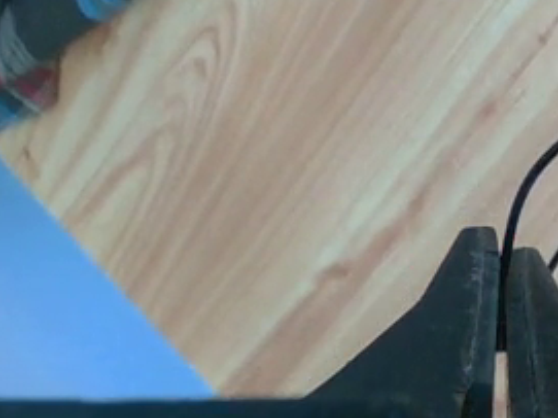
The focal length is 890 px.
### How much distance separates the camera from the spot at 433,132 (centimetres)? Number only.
36.7

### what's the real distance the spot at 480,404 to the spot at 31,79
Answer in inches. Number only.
16.9

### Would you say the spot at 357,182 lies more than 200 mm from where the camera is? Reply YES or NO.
YES

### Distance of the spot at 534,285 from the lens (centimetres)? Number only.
11.2

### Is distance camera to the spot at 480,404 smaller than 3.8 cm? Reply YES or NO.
NO

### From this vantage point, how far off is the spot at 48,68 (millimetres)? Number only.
478

